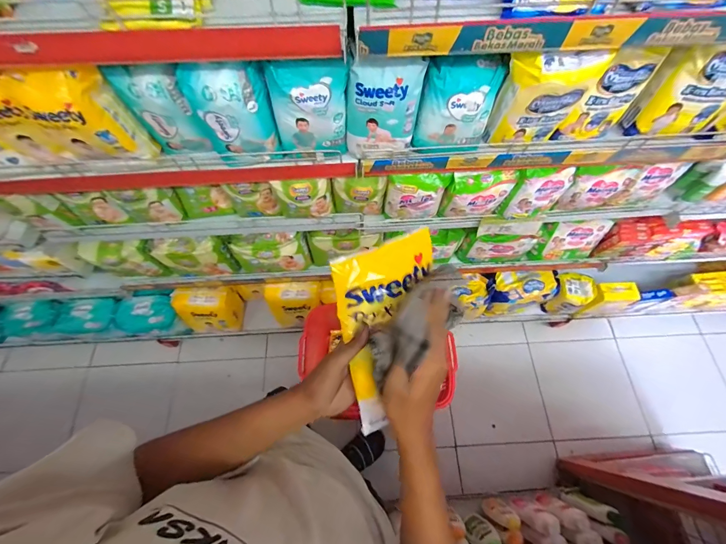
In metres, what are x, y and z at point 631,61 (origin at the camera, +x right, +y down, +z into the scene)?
(0.434, -0.340, 0.527)

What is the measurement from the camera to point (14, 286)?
1028 millimetres

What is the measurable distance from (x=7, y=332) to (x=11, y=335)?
0.03 metres

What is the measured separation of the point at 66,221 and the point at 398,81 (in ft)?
2.85

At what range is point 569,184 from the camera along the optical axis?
746 millimetres

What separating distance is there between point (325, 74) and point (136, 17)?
0.25m

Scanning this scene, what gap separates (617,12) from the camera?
1.427 ft

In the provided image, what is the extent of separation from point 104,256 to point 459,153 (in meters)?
1.05

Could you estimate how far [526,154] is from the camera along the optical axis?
66.6 centimetres

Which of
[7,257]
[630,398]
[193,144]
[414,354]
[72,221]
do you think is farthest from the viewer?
[630,398]

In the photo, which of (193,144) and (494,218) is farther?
(494,218)

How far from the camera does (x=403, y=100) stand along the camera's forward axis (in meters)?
0.55

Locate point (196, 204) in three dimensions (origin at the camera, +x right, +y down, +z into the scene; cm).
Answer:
(-42.8, -17.4, 84.0)

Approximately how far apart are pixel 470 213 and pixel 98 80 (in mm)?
768

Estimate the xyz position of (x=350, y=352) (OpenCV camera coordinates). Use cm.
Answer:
(-1.3, 8.7, 35.2)

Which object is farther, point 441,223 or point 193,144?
point 441,223

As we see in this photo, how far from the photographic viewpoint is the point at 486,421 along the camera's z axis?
1.32 m

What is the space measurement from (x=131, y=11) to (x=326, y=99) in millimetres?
274

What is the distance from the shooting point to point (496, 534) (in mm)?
922

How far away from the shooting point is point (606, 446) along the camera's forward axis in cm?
121.3

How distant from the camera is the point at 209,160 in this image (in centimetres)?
65.6

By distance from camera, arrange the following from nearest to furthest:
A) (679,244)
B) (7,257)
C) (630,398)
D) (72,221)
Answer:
1. (72,221)
2. (7,257)
3. (679,244)
4. (630,398)

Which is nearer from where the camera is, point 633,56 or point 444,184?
point 633,56
